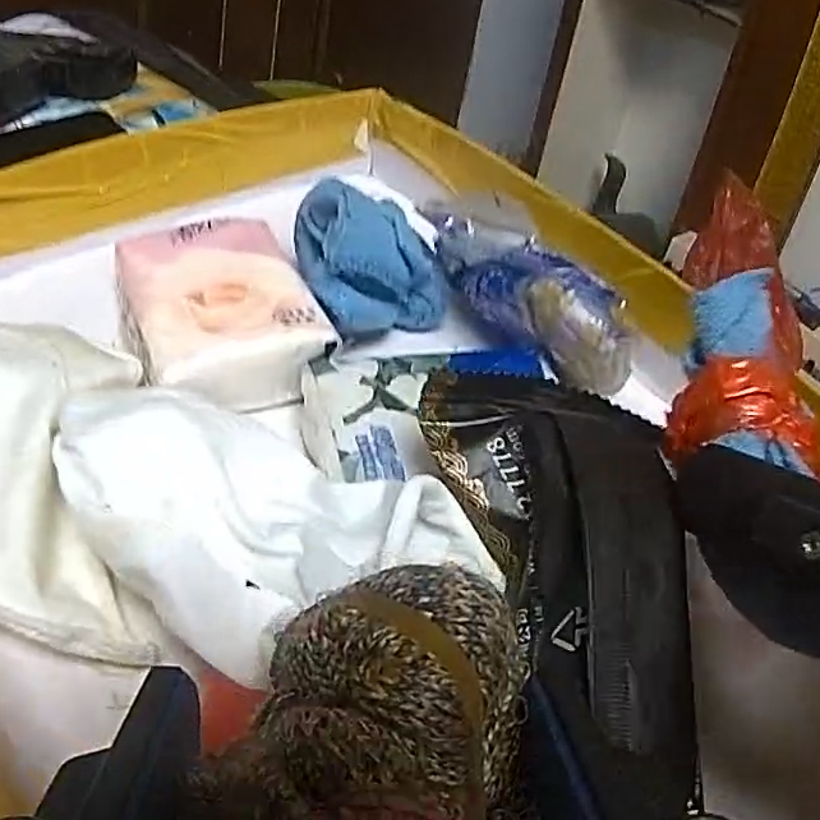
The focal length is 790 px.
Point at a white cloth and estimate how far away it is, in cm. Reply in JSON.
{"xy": [113, 521], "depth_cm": 16.1}
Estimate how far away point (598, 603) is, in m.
0.144
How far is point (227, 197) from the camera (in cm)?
30.8
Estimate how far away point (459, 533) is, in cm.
16.0
